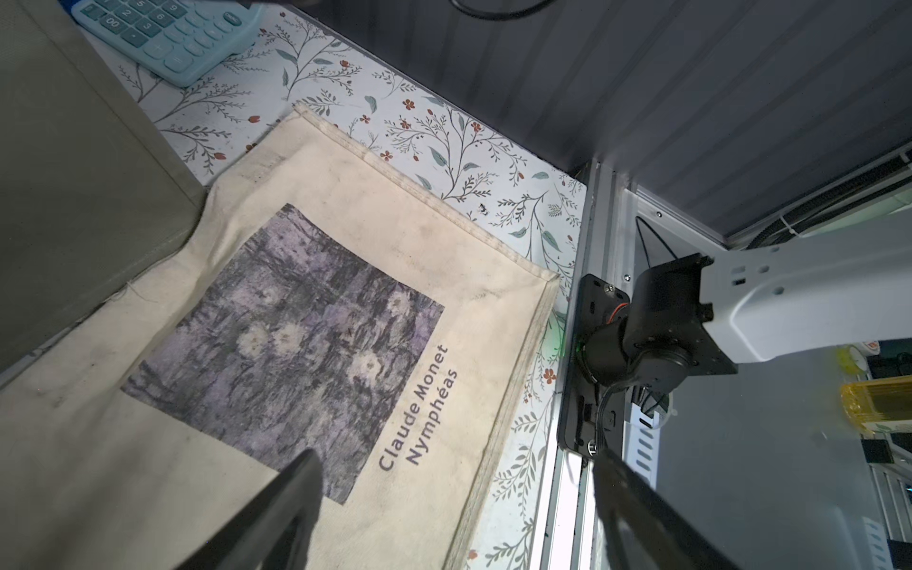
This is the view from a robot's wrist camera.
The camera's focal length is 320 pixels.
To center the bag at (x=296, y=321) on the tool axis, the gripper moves 5.6in left and 2.7in down.
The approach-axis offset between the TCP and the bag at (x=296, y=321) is 6.9in.
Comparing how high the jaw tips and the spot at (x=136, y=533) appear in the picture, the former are higher.
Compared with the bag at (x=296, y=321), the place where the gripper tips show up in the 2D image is lower.
